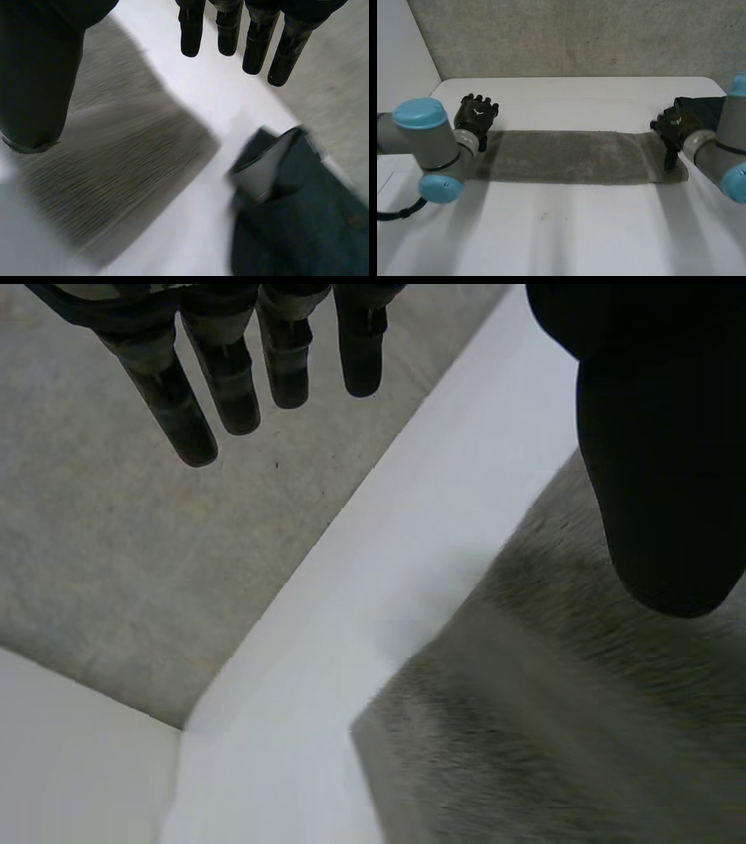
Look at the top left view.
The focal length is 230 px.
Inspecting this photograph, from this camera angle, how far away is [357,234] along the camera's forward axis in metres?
0.260

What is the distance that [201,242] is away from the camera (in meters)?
0.203

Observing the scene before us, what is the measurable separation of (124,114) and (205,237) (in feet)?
0.468

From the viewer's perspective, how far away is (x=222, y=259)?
20.7cm

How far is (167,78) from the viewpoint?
1.047 feet

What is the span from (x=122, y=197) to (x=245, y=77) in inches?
17.55

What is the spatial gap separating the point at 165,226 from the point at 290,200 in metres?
0.103

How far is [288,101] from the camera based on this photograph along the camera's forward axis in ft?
1.930

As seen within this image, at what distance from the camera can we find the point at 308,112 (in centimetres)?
57.3

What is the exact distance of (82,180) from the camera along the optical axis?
0.169 metres

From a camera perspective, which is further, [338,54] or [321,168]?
[338,54]

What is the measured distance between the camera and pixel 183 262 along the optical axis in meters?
0.183

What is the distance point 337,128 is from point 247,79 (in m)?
0.252

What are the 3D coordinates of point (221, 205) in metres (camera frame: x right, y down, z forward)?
(0.042, 0.075, 0.244)

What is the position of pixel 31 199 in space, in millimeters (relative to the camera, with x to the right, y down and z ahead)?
(-96, 40, 143)

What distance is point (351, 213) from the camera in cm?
28.8

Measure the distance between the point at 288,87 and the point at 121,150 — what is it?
51.2 centimetres

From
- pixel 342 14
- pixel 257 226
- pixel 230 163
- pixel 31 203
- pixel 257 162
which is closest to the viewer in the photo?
pixel 31 203

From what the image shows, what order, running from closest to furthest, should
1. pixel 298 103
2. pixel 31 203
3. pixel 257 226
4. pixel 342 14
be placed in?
1. pixel 31 203
2. pixel 257 226
3. pixel 342 14
4. pixel 298 103

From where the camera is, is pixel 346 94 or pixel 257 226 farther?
pixel 346 94

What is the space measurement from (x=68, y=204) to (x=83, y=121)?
0.241 feet

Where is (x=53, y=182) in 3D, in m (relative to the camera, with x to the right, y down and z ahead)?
(-0.089, 0.032, 0.156)

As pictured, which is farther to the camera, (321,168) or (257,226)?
(321,168)
